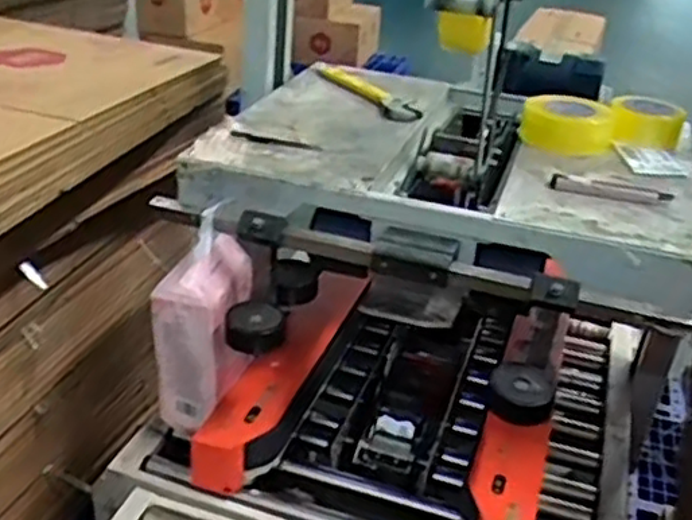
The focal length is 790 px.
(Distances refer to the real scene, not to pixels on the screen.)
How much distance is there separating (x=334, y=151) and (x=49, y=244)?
43.3 centimetres

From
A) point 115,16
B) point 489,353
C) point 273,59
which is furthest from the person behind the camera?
point 115,16

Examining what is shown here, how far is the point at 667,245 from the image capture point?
0.918 m

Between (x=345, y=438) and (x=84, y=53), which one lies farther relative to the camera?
(x=84, y=53)

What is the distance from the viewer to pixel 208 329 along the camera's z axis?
1007mm

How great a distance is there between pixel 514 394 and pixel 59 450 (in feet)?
2.828

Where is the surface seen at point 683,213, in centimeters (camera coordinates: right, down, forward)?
(42.7, -5.9, 99.1)

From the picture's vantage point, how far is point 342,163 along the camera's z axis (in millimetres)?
1050

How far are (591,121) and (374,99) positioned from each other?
339mm

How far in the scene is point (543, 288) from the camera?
88.7 cm

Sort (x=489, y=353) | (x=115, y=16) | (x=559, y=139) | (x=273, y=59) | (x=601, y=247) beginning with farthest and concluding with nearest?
(x=115, y=16) > (x=489, y=353) > (x=273, y=59) > (x=559, y=139) > (x=601, y=247)

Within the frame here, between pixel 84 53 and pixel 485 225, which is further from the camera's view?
pixel 84 53

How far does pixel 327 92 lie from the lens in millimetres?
1269

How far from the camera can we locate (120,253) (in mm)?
1416

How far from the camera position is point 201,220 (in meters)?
0.996

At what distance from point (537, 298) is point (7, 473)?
2.941 ft

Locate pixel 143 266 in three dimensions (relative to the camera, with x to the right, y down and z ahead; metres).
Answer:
(-0.372, 0.011, 1.470)

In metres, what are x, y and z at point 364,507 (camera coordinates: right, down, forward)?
(0.025, 0.335, 1.080)

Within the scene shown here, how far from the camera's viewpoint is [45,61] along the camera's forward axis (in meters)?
1.298

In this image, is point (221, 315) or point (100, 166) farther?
point (100, 166)

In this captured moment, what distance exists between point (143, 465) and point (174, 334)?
217mm

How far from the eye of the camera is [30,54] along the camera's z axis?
1308 mm

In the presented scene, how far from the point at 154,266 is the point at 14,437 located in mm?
380
